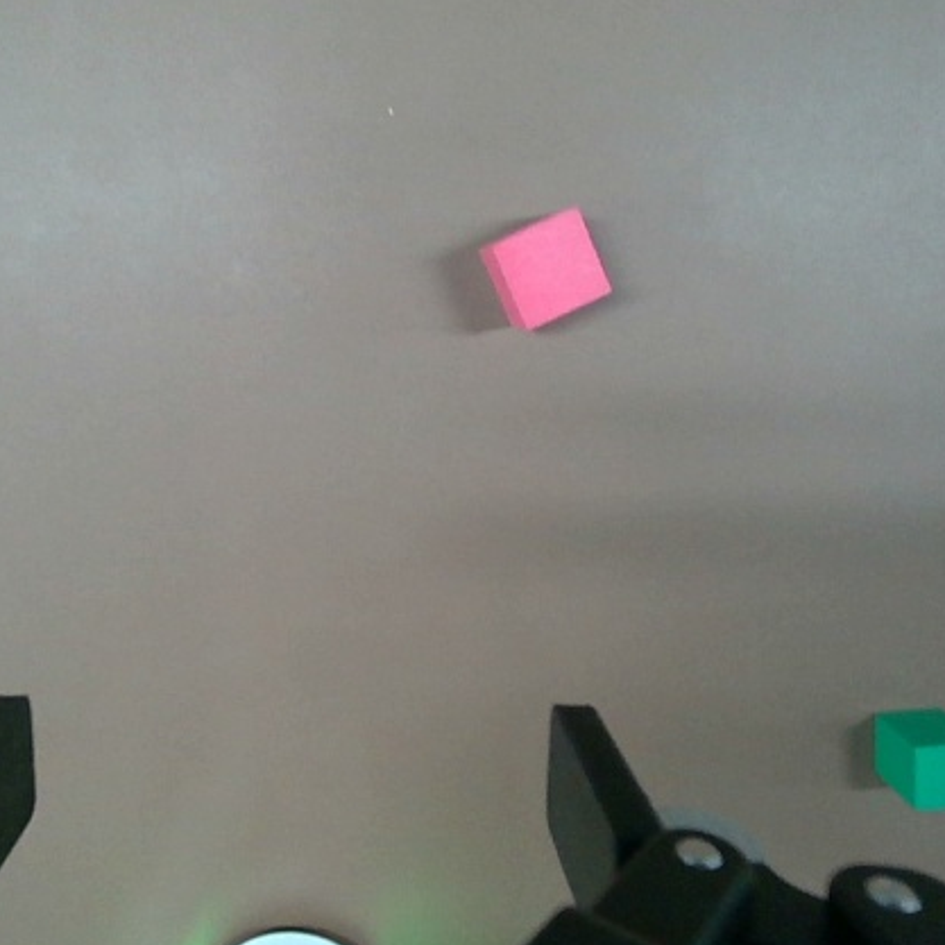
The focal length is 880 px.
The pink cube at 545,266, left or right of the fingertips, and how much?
Right by 14 cm.
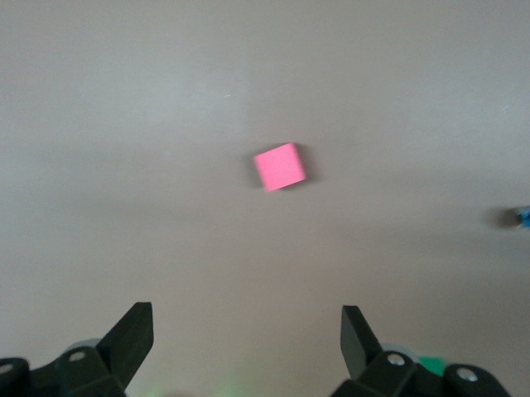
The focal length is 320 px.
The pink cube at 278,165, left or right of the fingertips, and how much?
Right by 3 cm.
